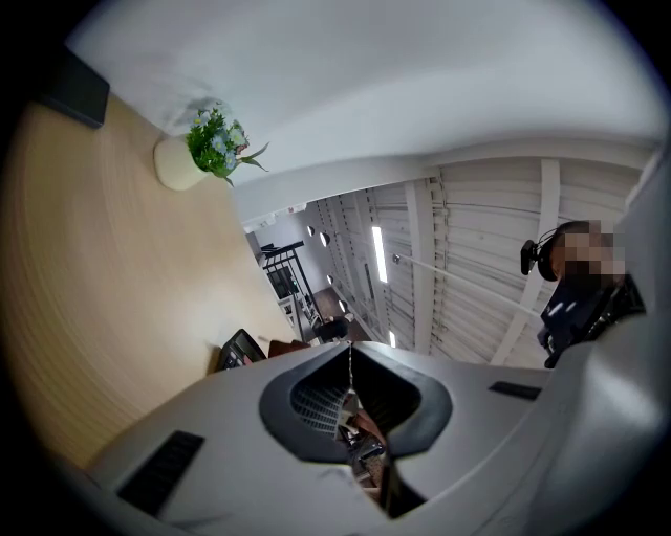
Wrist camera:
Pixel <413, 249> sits 2.48 m from the camera.
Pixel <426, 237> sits 2.30 m from the camera.
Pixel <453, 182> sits 1.67 m from the camera.
